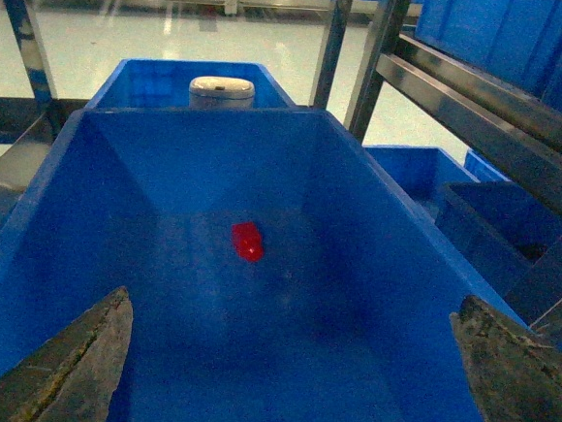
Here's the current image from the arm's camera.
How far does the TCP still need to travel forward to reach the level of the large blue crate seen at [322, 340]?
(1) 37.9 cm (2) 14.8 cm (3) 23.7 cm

(3) 23.7 cm

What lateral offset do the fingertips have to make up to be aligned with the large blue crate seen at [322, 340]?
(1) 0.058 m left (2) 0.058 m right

(2) 0.058 m right

